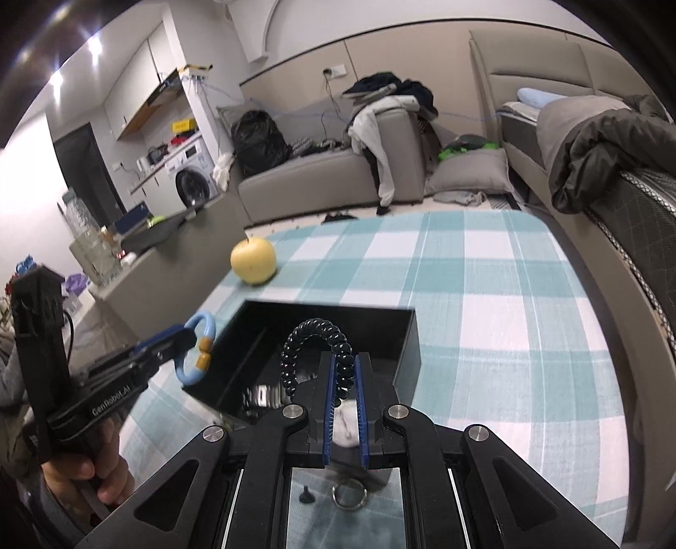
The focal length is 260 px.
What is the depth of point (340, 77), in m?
1.438
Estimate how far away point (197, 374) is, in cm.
15.6
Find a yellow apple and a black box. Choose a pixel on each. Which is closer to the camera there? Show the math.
Yellow apple: pixel (252, 258), depth ≈ 38.0 cm
Black box: pixel (245, 355), depth ≈ 25.3 cm
Comparison: 25.3 < 38.0
Closer: black box
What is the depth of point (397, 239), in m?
0.406
